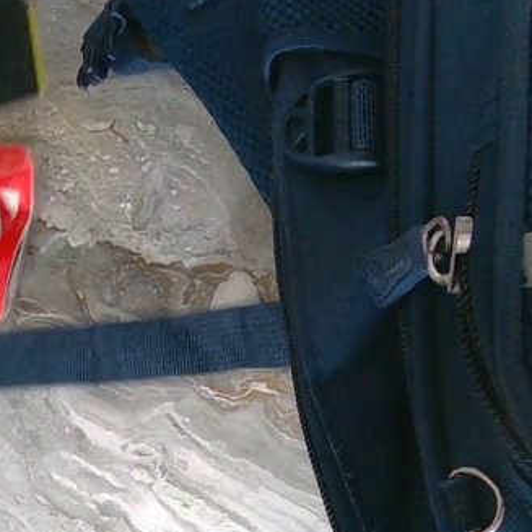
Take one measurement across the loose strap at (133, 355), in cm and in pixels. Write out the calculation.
True size: about 2.3 cm
Endpoints: (131, 322), (136, 379)
Size in pixels = sqrt((136 - 131)^2 + (379 - 322)^2) = 57 px
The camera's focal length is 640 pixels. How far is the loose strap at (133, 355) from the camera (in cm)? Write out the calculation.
Distance = focal length * true size / size in pixels = 640 * 2.3 / 57 = 25.8 cm
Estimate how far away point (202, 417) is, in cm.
24.5
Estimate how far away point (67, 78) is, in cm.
29.0
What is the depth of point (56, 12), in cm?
29.8
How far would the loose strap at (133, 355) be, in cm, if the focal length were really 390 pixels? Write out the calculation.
Distance = focal length * true size / size in pixels = 390 * 2.3 / 57 = 15.7 cm
